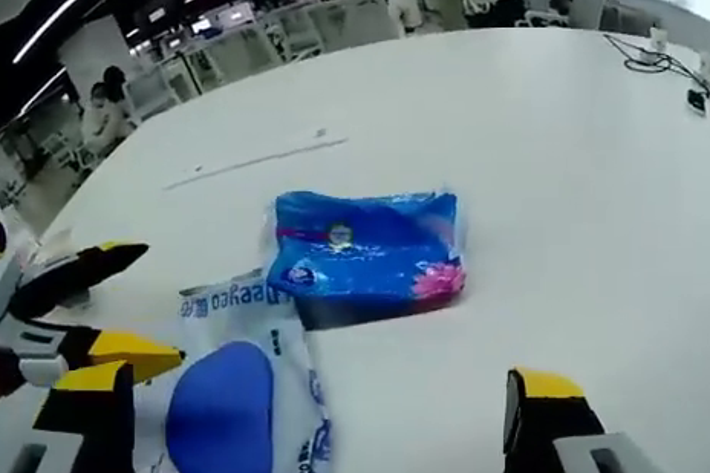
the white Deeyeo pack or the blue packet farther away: the blue packet
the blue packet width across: 8.7 cm
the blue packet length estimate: 13.0 cm
